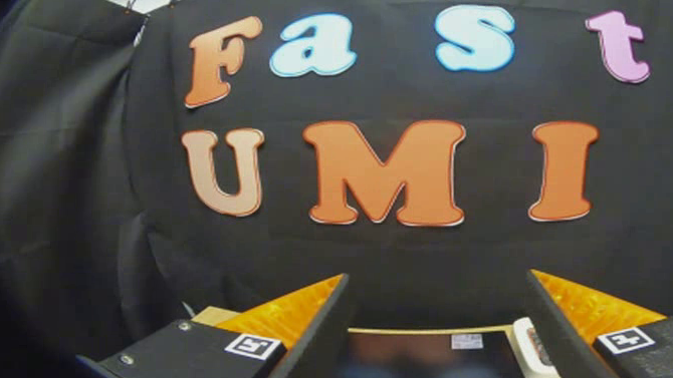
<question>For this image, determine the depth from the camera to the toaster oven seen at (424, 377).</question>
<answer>49.5 cm</answer>
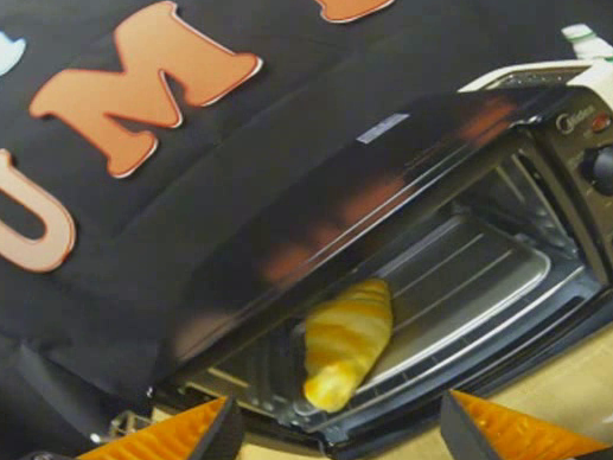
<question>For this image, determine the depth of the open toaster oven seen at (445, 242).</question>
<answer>36.9 cm</answer>
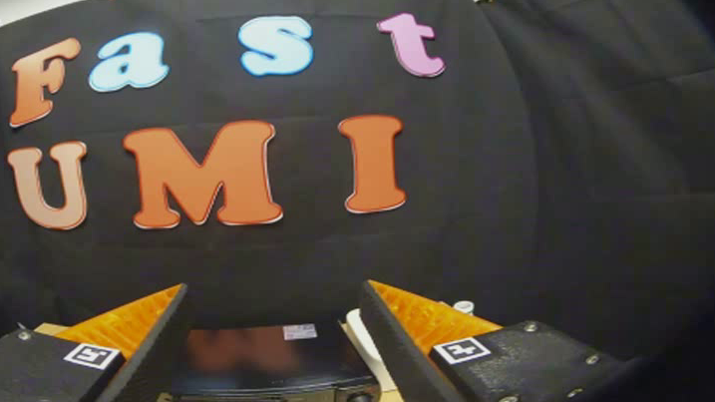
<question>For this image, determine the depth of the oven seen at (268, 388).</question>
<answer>42.1 cm</answer>
